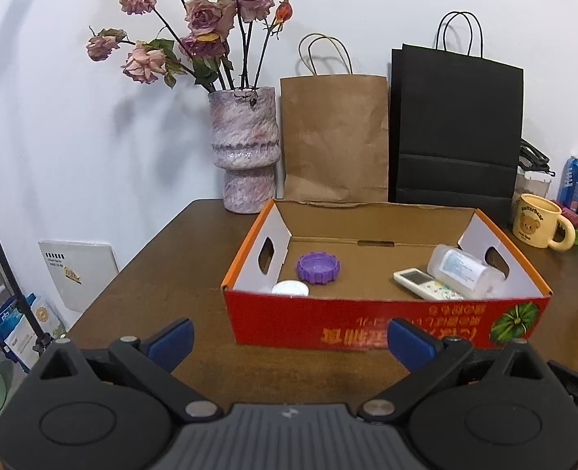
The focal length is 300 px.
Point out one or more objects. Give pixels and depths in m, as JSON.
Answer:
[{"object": "brown bag", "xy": [334, 137], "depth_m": 0.552}, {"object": "wall", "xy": [89, 115], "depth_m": 0.657}, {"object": "table", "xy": [163, 266], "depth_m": 0.434}, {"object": "black bag", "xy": [456, 132], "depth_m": 0.466}]

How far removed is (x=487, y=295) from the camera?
0.297 meters

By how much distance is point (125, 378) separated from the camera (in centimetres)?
7.6

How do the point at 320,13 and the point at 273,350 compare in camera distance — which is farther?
the point at 320,13

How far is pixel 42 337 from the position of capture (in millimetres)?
589

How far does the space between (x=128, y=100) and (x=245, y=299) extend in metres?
0.652

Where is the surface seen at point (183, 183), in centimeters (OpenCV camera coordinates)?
(-26.0, -12.9, 71.5)

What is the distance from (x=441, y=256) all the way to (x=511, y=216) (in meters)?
0.343

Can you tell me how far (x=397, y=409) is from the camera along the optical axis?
0.058m

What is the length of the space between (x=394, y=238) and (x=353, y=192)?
149 millimetres

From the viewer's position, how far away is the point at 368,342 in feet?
0.880

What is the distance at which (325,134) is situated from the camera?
0.555m

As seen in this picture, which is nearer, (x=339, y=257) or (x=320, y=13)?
(x=339, y=257)

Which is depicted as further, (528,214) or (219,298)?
(528,214)

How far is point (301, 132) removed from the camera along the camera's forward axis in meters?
0.573

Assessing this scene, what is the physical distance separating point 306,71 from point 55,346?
0.625 m

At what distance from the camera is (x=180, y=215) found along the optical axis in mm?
614

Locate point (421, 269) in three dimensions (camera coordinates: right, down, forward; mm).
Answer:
(188, 48, 399)
